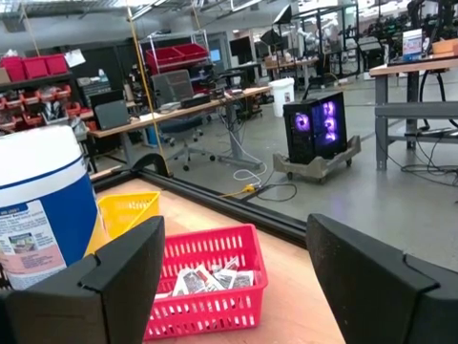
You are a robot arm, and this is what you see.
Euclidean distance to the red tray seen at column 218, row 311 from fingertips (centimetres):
23
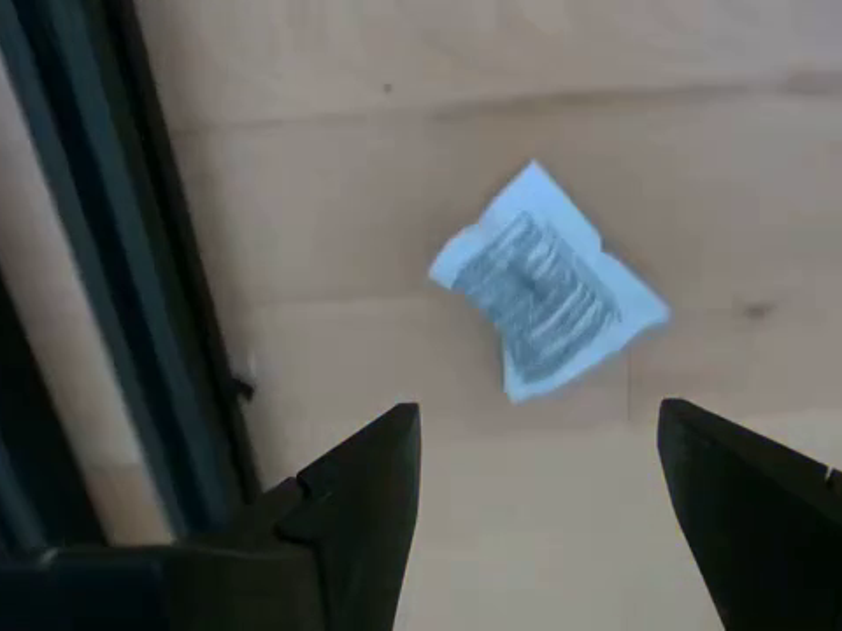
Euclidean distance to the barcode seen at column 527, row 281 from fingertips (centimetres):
5
